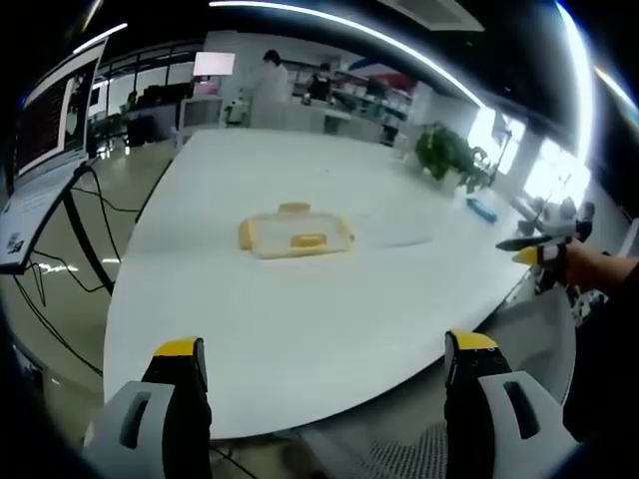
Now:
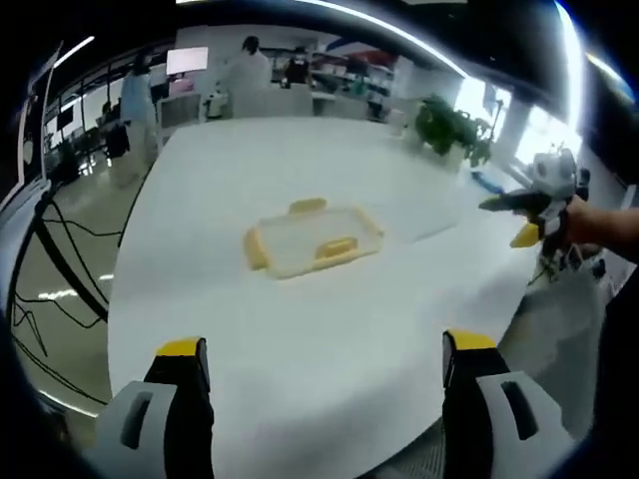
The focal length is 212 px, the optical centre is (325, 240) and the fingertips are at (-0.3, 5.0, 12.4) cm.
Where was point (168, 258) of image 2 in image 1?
[175, 234]
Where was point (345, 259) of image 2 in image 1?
[317, 252]
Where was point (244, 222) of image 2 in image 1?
[241, 213]
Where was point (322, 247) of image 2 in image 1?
[296, 238]
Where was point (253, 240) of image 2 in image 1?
[245, 228]
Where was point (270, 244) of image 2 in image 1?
[258, 232]
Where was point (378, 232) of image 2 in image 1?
[350, 235]
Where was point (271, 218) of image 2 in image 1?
[265, 214]
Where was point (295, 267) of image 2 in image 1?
[274, 252]
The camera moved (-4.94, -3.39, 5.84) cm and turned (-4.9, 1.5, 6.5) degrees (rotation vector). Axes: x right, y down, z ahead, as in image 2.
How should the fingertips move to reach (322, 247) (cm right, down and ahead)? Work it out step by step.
Same point in image 1: (296, 238)
Lens distortion: small
Corrected for the turn = (296, 238) rotated by (4.9, -1.5, -6.5) degrees = (289, 223)
Shift in x = 289 - 322 = -33 px
Pixels from centre = 289 - 325 = -36 px
Depth = (focal length * move right - pixels from centre * move ahead) / shift = (212 * (-4.94) - (-36) * 5.84) / (-33) = (-1047.28 - (-210.24)) / (-33) = -837.04 / (-33) = 25.4 cm
Right of the camera ≈ -0.3 cm
Down from the camera ≈ 1.0 cm
From the fingertips = (right, down, depth) - fingertips = (-0.3, 1.0, 25.4) - (-0.3, 5.0, 12.4) = (0.0, -4.0, 13.0) cm
Is that point where the fingertips would close? no
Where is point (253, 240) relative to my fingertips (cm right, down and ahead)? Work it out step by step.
Same point in image 1: (245, 228)
Lens distortion: small
Corrected for the turn = (245, 228) rotated by (4.9, -1.5, -6.5) degrees = (236, 219)
Shift in y = 219 - 240 = -21 px
Pixels from centre = 219 - 240 = -21 px
Depth = (focal length * move down - pixels from centre * move ahead) / shift = (212 * (-3.39) - (-21) * 5.84) / (-21) = (-718.68 - (-122.64)) / (-21) = -596.04 / (-21) = 28.4 cm
Right of the camera ≈ -10.1 cm
Down from the camera ≈ 0.1 cm
From the fingertips = (right, down, depth) - fingertips = (-10.1, 0.1, 28.4) - (-0.3, 5.0, 12.4) = (-9.8, -4.9, 16.0) cm
Is that point where the fingertips would close? no
